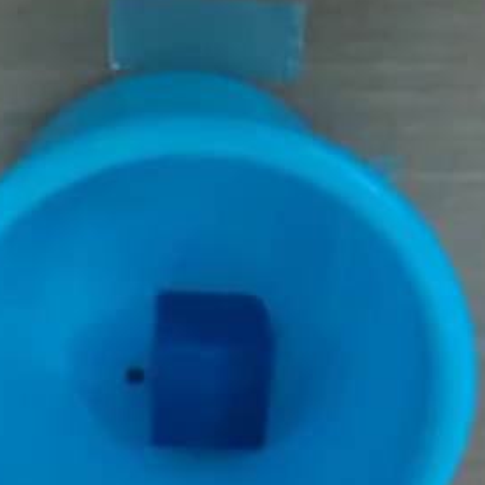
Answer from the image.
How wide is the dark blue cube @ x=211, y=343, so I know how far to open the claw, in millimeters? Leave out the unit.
26
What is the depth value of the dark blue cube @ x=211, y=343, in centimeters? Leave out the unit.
23.2
